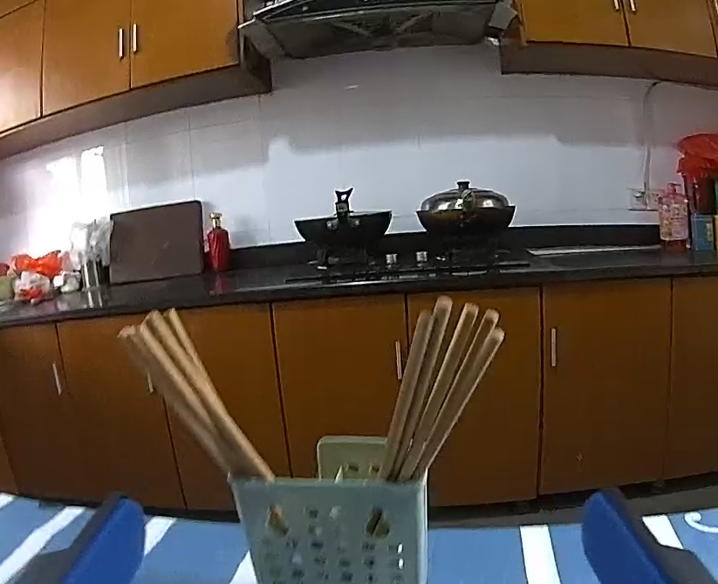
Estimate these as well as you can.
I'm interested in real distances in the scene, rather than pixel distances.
dist the spot at pixel (570,345) to the spot at pixel (289,57)?
Best guess: 1.43 m.
Are the camera and the spot at pixel (570,345) separated by more than 0.57 m?
yes
Depth estimate for the spot at pixel (309,200), please.
I'd say 1.99 m.
please estimate depth for the spot at pixel (586,30)
I'd say 1.48 m.
